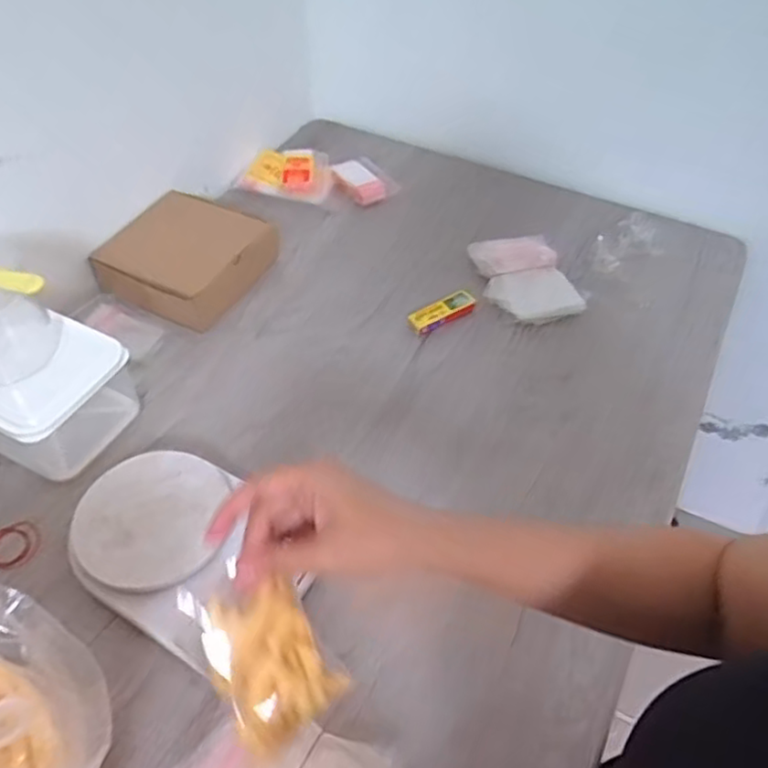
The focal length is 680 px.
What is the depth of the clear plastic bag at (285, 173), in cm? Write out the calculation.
Edges: (246, 169), (332, 184)
Real span ≈ 12.6 cm
Span in the image = √((332 - 246)² + (184 - 169)²) = 87 px
Distance = focal length · real span / span in the image = 680 · 12.6 / 87 = 98.5 cm
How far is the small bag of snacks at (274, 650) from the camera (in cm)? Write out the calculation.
Edges: (233, 557), (231, 767)
Real span ≈ 11.7 cm
Span in the image = √((233 - 231)² + (767 - 557)²) = 210 px
Distance = focal length · real span / span in the image = 680 · 11.7 / 210 = 37.9 cm
